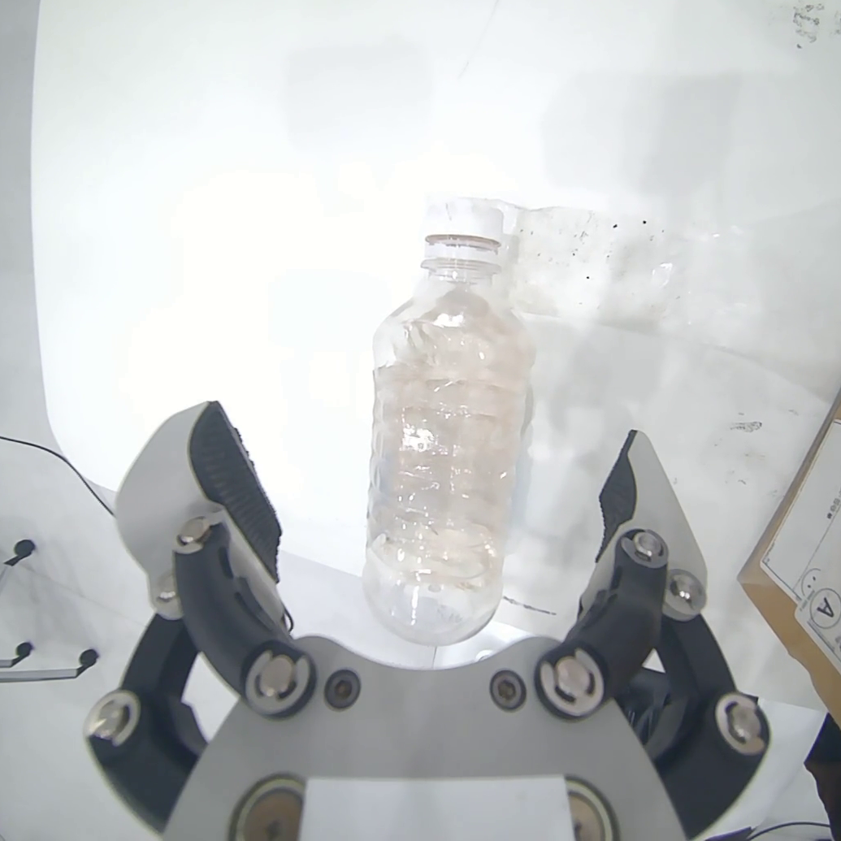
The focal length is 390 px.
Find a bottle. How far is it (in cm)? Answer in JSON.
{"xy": [453, 353], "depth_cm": 13.3}
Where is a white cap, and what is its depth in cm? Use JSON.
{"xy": [460, 216], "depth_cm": 13.7}
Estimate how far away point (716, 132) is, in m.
0.146
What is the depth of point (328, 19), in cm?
16.7
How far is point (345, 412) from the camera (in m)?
0.216
